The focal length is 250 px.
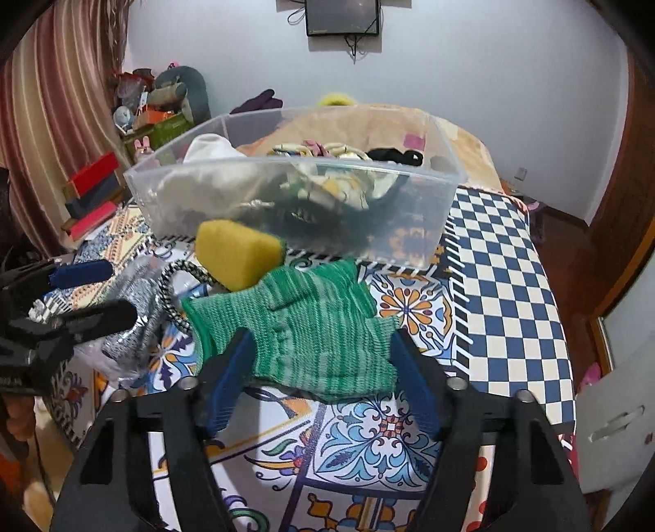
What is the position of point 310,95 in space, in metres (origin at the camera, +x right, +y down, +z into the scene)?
(-0.059, -1.083, 1.280)

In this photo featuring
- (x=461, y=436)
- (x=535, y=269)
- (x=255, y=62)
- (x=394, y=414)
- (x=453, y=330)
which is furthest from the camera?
(x=255, y=62)

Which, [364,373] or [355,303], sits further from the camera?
[355,303]

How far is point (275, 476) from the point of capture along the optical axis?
8.6 cm

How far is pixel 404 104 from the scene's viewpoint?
119.3 cm

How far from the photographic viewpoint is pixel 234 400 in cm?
8.1

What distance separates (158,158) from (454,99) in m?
1.572

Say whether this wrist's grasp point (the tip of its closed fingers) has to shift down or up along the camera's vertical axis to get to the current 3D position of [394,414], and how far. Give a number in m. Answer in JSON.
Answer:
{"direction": "down", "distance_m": 0.033}

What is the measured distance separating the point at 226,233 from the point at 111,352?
0.347 ft

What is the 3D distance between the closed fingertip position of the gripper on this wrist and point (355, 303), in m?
0.027

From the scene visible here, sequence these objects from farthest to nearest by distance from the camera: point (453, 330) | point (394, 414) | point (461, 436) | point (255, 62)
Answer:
point (255, 62) → point (453, 330) → point (394, 414) → point (461, 436)

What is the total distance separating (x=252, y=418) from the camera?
107 millimetres

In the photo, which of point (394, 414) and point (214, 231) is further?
point (214, 231)

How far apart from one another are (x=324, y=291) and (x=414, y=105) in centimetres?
154.6

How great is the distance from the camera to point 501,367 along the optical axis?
111 mm

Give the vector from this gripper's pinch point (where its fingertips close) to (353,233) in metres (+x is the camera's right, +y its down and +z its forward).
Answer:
(0.020, -0.060, 0.028)

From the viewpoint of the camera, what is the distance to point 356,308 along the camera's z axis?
0.129 m

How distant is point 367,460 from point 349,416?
0.024 m

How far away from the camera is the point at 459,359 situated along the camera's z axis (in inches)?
4.73

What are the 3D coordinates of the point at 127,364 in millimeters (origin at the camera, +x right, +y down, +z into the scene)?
(-117, 56, 112)

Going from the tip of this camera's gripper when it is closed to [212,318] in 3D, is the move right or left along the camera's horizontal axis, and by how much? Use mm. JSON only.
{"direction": "left", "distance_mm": 58}

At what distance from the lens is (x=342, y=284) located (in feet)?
0.449

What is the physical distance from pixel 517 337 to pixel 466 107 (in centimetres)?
158.1

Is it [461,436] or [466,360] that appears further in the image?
[466,360]

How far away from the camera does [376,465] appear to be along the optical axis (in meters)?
0.089

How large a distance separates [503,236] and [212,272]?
23.7 centimetres

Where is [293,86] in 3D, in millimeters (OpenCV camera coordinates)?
(-164, -1142, 1247)
